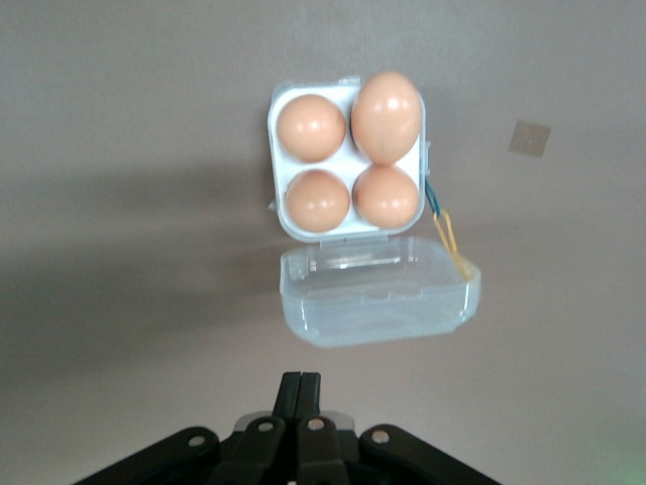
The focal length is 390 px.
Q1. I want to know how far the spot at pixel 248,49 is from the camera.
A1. about 257mm

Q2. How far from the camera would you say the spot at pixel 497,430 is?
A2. about 401mm

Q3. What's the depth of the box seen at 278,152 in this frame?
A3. about 250mm

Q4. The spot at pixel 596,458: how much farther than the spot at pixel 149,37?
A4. about 184mm

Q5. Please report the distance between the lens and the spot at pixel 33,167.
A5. about 266mm

